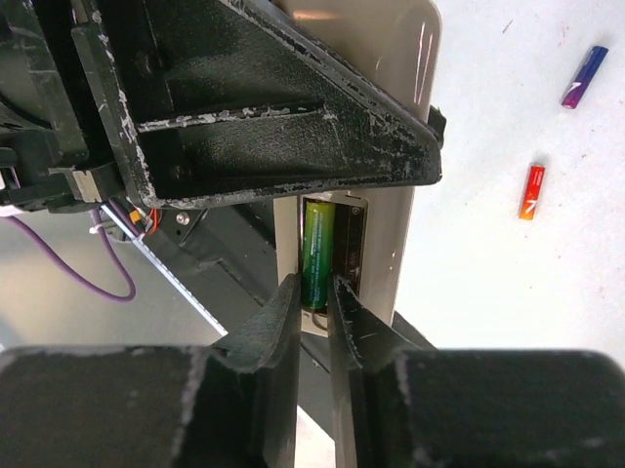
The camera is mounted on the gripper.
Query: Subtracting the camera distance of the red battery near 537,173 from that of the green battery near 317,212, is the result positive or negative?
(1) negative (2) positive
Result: 1
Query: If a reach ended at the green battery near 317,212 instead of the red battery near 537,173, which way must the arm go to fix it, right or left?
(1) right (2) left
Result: 1
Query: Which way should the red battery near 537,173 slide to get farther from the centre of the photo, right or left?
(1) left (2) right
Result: 2
